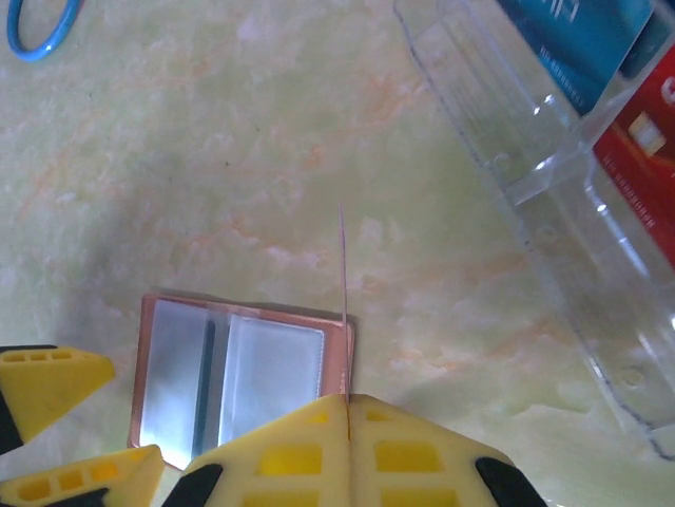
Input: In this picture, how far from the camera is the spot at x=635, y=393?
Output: 15.1 cm.
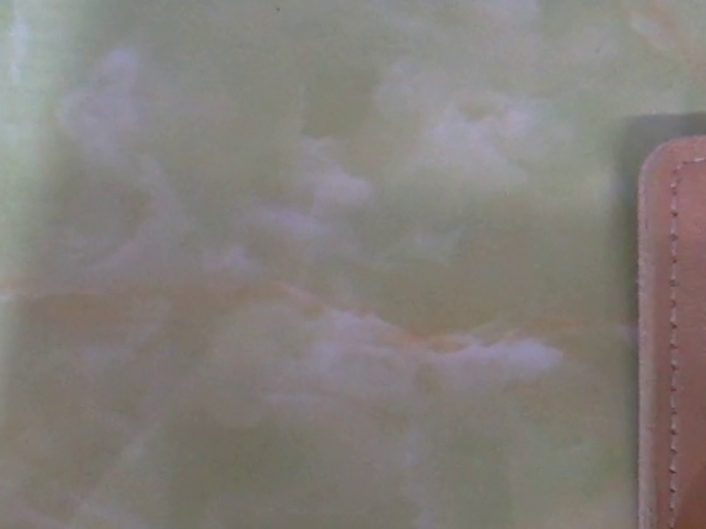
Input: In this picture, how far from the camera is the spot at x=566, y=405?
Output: 9.4 cm.
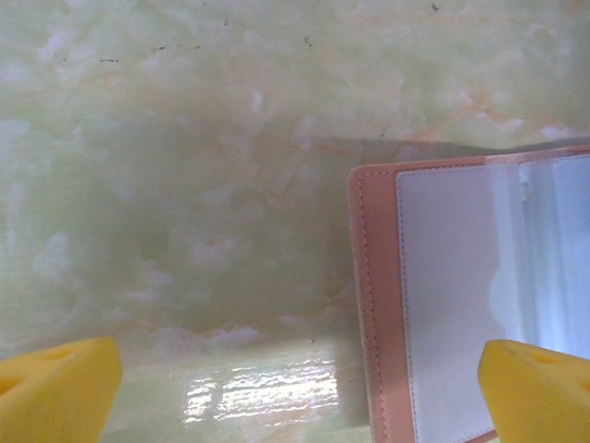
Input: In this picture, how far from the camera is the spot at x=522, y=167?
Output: 13.6 cm.
